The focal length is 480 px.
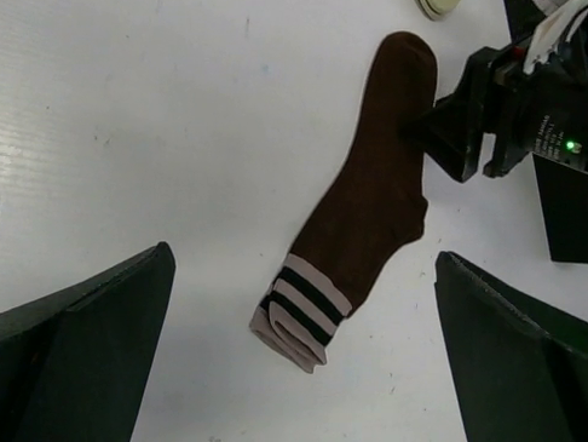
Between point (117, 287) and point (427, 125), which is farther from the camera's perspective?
point (427, 125)

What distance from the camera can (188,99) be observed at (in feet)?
1.068

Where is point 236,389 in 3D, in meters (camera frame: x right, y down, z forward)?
(-0.041, 0.120, 0.345)

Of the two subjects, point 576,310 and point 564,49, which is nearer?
point 564,49

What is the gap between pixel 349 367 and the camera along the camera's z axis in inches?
15.58

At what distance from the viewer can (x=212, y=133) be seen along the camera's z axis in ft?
1.099

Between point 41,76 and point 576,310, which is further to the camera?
point 576,310

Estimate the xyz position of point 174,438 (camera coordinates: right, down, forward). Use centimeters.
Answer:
(-7.9, 14.4, 32.2)

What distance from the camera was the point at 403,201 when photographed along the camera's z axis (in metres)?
0.421

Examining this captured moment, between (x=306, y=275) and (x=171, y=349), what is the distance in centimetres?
11.1

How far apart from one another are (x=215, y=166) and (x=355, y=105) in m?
0.138

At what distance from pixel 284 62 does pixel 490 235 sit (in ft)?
0.942

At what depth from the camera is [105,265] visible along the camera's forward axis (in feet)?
0.985

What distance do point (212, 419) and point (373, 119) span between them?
26.7cm

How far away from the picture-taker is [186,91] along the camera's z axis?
32.6cm

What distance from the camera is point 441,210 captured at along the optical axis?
0.454 metres

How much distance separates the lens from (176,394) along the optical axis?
32.2cm

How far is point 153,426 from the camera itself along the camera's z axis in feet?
1.034

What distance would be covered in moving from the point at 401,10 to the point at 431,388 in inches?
14.01

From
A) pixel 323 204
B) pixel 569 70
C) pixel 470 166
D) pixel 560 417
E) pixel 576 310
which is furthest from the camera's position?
pixel 576 310

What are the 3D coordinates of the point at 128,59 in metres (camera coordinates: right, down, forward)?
(-0.106, -0.104, 0.306)

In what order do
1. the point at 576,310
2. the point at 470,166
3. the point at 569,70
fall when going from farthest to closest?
the point at 576,310 → the point at 470,166 → the point at 569,70
